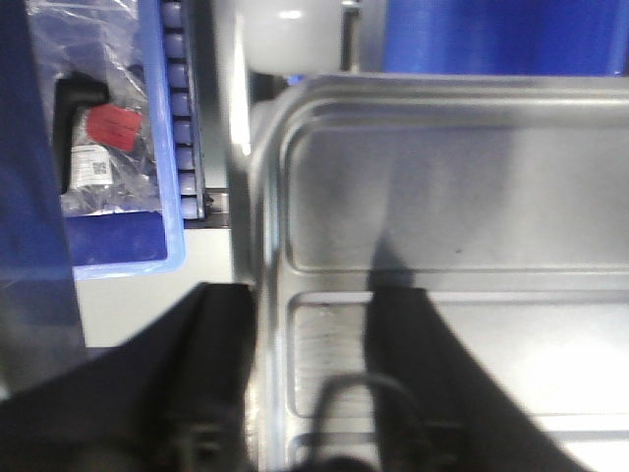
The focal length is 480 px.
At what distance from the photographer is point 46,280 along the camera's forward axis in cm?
13.2

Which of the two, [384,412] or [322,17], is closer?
[384,412]

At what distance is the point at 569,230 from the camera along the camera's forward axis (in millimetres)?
113

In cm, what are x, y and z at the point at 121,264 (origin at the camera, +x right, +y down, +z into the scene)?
(-21.6, 5.9, 58.4)

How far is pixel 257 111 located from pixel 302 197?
0.02 m

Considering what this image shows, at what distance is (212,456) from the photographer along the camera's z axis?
0.08 m

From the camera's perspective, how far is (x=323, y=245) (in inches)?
4.39

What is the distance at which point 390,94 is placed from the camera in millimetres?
101

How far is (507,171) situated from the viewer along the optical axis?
0.355ft

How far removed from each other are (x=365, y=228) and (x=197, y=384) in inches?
1.99

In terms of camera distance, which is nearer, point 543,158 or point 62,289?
point 543,158

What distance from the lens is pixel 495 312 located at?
121 mm

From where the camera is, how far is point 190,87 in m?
0.61

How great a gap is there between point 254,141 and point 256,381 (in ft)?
0.20

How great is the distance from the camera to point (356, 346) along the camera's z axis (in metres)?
0.12

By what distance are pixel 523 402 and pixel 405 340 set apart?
0.194 ft

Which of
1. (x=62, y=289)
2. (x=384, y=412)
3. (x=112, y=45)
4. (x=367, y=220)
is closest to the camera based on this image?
(x=384, y=412)

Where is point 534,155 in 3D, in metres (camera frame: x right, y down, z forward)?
(0.051, -0.013, 0.108)

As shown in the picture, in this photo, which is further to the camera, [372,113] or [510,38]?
[510,38]

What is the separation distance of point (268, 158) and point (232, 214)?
2.2 centimetres

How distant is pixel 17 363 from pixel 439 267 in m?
0.10

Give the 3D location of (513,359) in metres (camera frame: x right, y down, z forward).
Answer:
(0.054, 0.037, 0.125)

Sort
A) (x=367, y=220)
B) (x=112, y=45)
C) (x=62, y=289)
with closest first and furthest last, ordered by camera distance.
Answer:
(x=367, y=220) < (x=62, y=289) < (x=112, y=45)
